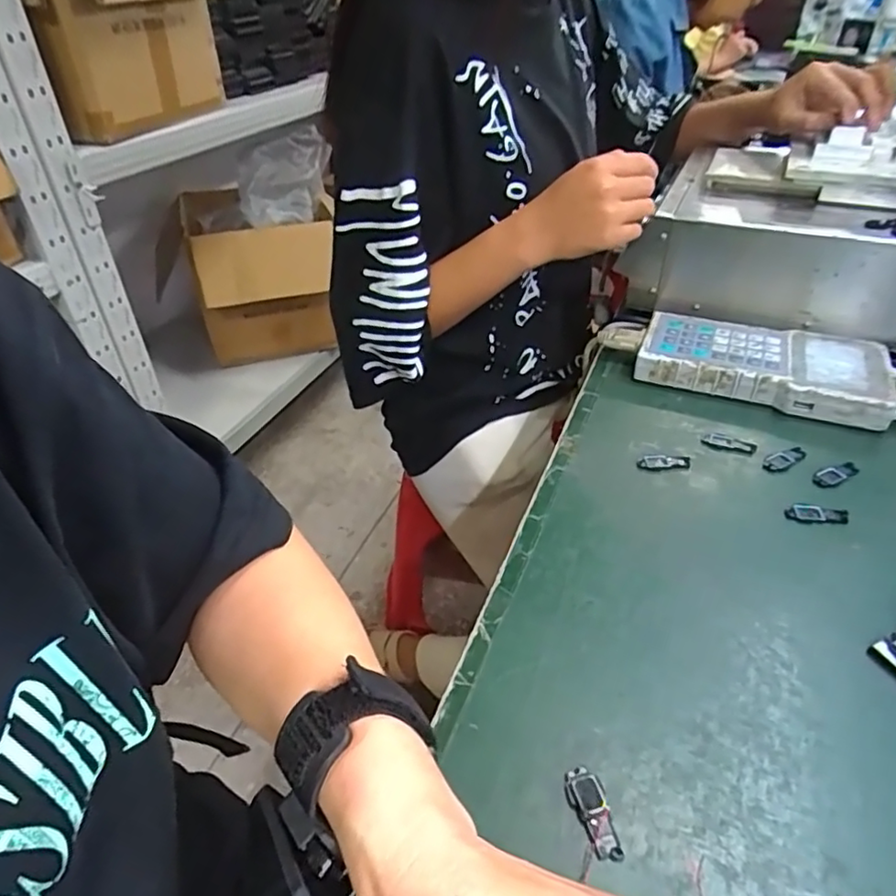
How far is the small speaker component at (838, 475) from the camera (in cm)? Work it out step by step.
Endpoints: (812, 481), (858, 470)
True span ≈ 3.6 cm
Apparent span = √((858 - 812)² + (481 - 470)²) = 47 px
Focal length ≈ 610 px
Depth = focal length × true span / apparent span = 610 × 3.6 / 47 = 46.7 cm
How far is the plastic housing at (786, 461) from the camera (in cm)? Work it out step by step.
Endpoints: (762, 466), (805, 455)
True span ≈ 3.5 cm
Apparent span = √((805 - 762)² + (466 - 455)²) = 44 px
Depth = focal length × true span / apparent span = 610 × 3.5 / 44 = 48.5 cm
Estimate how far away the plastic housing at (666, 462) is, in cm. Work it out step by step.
Endpoints: (636, 463), (690, 463)
True span ≈ 4.3 cm
Apparent span = 690 - 636 = 54 px
Depth = focal length × true span / apparent span = 610 × 4.3 / 54 = 48.6 cm
